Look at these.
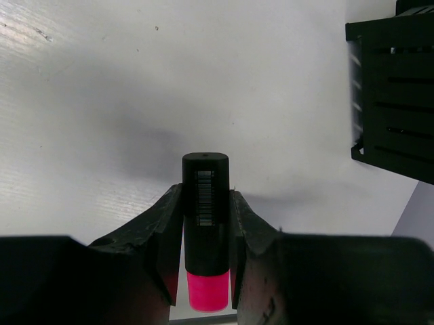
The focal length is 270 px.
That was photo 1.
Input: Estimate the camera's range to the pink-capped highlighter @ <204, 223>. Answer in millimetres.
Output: The camera is 144 mm from the pink-capped highlighter @ <204, 223>.
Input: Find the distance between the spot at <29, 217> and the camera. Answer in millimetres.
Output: The camera is 198 mm from the spot at <29, 217>.
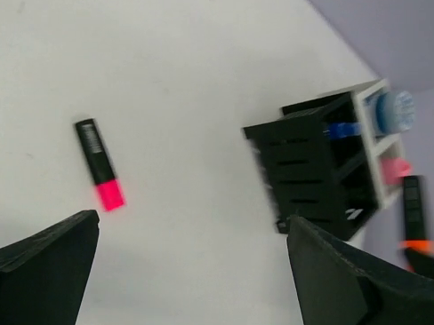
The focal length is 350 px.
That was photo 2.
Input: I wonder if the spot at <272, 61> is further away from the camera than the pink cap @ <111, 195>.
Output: yep
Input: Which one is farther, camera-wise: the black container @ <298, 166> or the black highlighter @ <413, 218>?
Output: The more distant is the black container.
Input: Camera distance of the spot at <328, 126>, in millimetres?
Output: Roughly 487 mm from the viewpoint.
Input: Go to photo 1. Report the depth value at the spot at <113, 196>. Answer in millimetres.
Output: Depth: 226 mm.
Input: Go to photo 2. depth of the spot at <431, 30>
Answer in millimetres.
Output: Somewhere near 677 mm.
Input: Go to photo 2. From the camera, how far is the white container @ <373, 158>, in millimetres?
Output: Around 533 mm.
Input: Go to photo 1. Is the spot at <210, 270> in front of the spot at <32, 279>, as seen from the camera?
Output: nope
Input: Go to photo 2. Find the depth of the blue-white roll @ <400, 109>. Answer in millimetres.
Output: Roughly 518 mm from the viewpoint.
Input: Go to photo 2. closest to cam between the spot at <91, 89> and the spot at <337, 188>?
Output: Going with the spot at <91, 89>.
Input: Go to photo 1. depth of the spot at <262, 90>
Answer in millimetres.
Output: Approximately 272 mm.
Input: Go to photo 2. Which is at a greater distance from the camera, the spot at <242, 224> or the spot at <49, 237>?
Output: The spot at <242, 224> is deeper.
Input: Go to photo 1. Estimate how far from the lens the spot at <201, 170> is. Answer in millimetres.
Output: The depth is 134 mm.
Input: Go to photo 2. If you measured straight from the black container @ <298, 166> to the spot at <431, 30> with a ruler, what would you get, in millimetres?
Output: Straight line: 426 mm.
